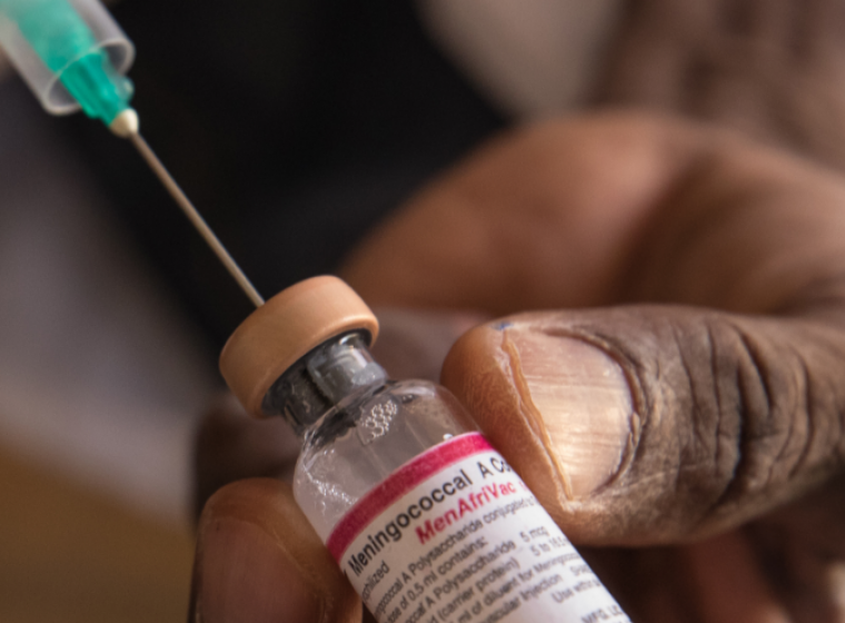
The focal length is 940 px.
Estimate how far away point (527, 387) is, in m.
0.086
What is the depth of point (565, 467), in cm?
8.6
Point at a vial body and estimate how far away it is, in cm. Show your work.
Position in the image: (424, 501)
Endpoints: (284, 377), (627, 621)
Size in pixels = √((627 − 284)² + (621 − 377)²) = 421 px
Real size ≈ 3.5 cm
Distance from the camera = focal length × real size / size in pixels = 940 × 3.5 / 421 = 7.8 cm
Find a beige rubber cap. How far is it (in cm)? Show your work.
Position in the image: (289, 334)
Endpoints: (225, 378), (353, 289)
Size in pixels = √((353 − 225)² + (378 − 289)²) = 156 px
Real size ≈ 1.4 cm
Distance from the camera = focal length × real size / size in pixels = 940 × 1.4 / 156 = 8.4 cm
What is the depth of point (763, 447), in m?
0.096
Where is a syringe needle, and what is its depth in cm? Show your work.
Position in the image: (196, 217)
Endpoints: (131, 132), (260, 306)
Size in pixels = √((260 − 131)² + (306 − 132)²) = 217 px
Real size ≈ 2.1 cm
Distance from the camera = focal length × real size / size in pixels = 940 × 2.1 / 217 = 9.1 cm
